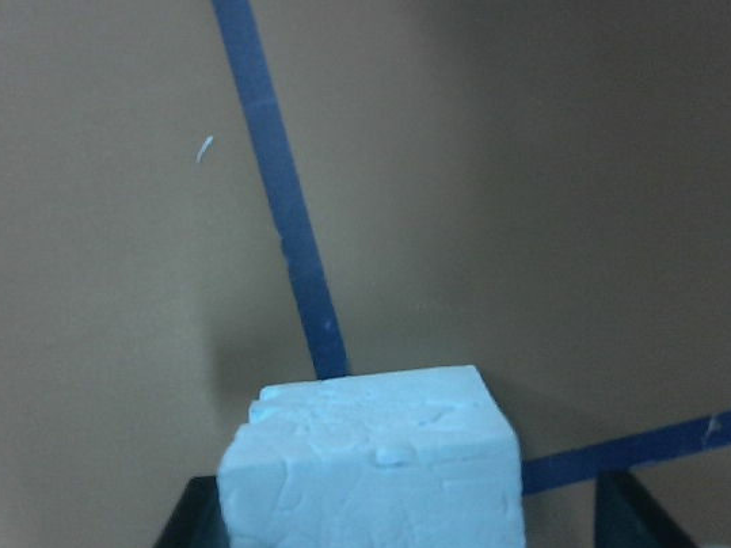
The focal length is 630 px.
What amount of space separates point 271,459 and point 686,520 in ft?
0.436

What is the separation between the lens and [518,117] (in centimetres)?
17.4

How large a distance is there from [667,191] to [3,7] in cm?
19.1

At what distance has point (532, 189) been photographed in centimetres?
17.6

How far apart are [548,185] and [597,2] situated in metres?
0.051

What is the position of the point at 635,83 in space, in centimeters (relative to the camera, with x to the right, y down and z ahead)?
(7.4, -5.2, 17.2)

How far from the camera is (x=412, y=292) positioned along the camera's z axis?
7.04 inches

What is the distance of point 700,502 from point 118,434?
0.171m

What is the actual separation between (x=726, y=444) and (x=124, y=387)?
17.5 centimetres

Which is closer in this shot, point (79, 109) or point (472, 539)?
point (472, 539)

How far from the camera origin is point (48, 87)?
173mm

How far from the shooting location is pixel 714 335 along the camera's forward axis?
0.589 feet

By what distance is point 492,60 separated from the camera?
0.564 feet

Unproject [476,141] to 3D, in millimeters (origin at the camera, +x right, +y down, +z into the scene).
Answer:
(31, -37, 174)

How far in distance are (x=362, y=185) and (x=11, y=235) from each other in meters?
0.101

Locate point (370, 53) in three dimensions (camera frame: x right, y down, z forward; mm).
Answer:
(1, -61, 172)

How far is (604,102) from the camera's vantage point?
173mm

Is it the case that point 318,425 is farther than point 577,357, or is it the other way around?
point 577,357

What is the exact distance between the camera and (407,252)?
0.178 m

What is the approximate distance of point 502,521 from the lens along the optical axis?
123mm

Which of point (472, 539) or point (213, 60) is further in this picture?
point (213, 60)
